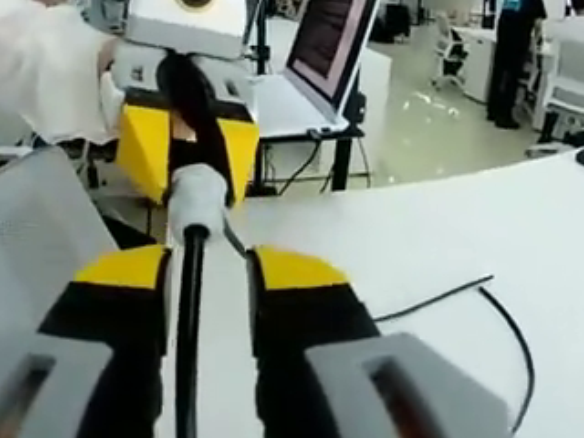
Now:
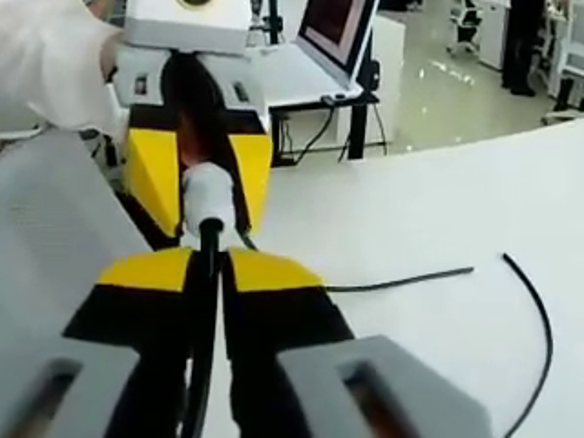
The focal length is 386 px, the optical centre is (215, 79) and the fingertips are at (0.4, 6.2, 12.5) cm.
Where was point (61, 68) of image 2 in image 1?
[57, 75]
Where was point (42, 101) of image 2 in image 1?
[35, 112]
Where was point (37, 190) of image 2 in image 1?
[23, 208]
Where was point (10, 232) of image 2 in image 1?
out of view
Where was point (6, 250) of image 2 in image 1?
out of view
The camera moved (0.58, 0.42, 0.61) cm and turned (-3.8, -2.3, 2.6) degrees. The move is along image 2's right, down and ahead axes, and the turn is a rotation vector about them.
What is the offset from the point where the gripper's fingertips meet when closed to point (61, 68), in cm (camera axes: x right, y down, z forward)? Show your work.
Same point in image 1: (57, 75)
Lens distortion: too large to triangulate
Depth ≈ 31.4 cm
Right of the camera ≈ -13.3 cm
Down from the camera ≈ -1.0 cm
Offset = (right, down, depth) − fingertips = (-13.3, -1.0, 31.4) − (0.4, 6.2, 12.5) = (-13.7, -7.2, 18.9) cm
Would the fingertips close on that exact spot? no
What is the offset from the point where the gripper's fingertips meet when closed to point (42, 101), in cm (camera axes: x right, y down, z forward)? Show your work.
Same point in image 1: (35, 112)
Lens distortion: too large to triangulate
Depth ≈ 32.9 cm
Right of the camera ≈ -15.8 cm
Down from the camera ≈ 2.0 cm
Offset = (right, down, depth) − fingertips = (-15.8, 2.0, 32.9) − (0.4, 6.2, 12.5) = (-16.2, -4.2, 20.4) cm
Would the fingertips close on that exact spot? no
